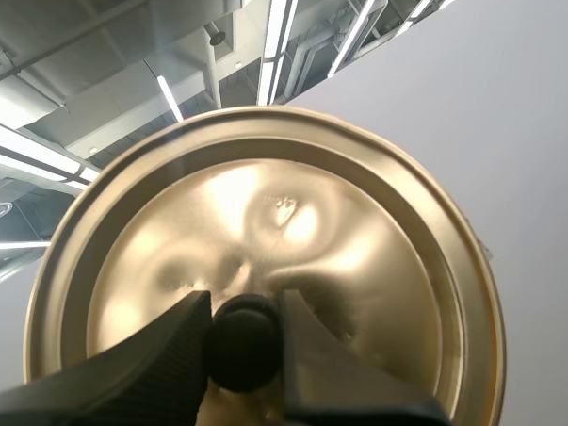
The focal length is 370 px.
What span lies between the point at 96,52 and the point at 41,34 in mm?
307

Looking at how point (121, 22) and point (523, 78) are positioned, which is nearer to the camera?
point (523, 78)

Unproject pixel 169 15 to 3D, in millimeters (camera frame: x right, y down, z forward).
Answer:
(-684, -1176, 2162)

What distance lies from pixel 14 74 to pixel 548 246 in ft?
8.336

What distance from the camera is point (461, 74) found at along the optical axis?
39.9 centimetres

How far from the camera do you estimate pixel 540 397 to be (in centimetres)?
40.7

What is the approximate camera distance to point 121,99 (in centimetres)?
259.7

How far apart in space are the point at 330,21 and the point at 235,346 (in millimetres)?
3486

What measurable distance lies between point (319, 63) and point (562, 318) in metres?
3.463

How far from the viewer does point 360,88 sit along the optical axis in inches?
15.25

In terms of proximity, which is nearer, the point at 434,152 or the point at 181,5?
the point at 434,152

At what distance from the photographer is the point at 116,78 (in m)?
2.399

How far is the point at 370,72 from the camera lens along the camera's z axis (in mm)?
391

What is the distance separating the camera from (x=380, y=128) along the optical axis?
1.254 ft

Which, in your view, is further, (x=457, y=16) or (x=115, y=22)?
(x=115, y=22)

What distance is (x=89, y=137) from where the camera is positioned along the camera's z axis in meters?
2.812

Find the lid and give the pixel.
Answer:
[287, 217]

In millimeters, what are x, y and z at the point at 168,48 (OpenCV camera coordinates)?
(-771, -1095, 2421)
